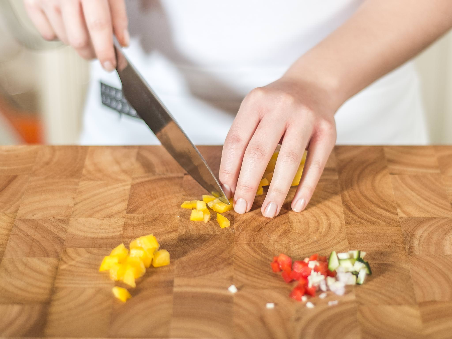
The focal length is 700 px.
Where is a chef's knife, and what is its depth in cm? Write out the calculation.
Location: (165, 126)
Opposite edges: (115, 45), (224, 202)
Size in pixels = √((224 − 115)² + (202 − 45)²) = 191 px
Actual size ≈ 16.5 cm
Depth = focal length × actual size ÷ size in pixels = 700 × 16.5 ÷ 191 = 60.5 cm
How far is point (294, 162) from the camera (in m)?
0.574
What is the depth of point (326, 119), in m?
0.599
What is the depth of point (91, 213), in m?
0.590
